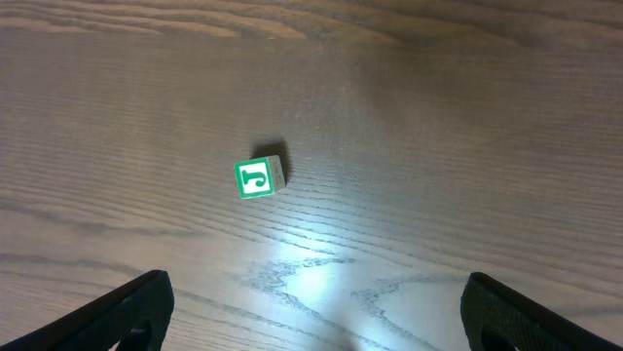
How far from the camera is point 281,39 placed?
0.870 ft

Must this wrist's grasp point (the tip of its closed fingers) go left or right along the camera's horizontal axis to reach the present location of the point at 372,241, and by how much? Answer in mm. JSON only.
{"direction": "right", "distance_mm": 51}

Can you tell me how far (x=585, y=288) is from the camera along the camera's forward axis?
24.0cm

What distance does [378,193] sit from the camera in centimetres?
26.3

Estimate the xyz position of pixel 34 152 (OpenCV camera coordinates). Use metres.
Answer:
(-0.292, -0.025, 0.326)

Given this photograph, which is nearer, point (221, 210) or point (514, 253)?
point (514, 253)

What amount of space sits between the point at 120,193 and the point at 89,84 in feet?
0.36

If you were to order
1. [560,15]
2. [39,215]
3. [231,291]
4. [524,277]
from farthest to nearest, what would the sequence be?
[39,215]
[231,291]
[524,277]
[560,15]

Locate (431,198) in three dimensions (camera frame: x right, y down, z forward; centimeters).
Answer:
(9.5, 1.8, 25.5)

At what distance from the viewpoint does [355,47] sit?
254 mm

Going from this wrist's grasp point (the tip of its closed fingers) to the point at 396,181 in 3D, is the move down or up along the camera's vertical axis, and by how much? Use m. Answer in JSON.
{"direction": "up", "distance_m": 0.029}

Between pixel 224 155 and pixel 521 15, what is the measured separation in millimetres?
259

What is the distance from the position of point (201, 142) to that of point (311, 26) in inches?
5.54

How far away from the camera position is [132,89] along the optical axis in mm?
297

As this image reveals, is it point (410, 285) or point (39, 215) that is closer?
point (410, 285)

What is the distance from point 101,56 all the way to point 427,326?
15.23 inches

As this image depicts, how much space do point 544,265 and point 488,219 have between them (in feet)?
0.18

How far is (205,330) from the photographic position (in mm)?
311

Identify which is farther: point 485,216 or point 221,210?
point 221,210

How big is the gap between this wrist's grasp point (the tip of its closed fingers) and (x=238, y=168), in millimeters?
168

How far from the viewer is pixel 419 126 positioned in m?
0.25

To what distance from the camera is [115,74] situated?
0.30 m

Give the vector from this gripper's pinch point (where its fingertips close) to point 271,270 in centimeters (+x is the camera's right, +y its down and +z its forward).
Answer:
(-3.8, 5.3, 19.5)

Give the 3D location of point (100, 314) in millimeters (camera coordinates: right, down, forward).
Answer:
(-45, 29, 66)

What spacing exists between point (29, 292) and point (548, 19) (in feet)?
1.83

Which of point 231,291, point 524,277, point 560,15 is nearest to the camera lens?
point 560,15

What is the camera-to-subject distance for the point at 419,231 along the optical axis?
26.0cm
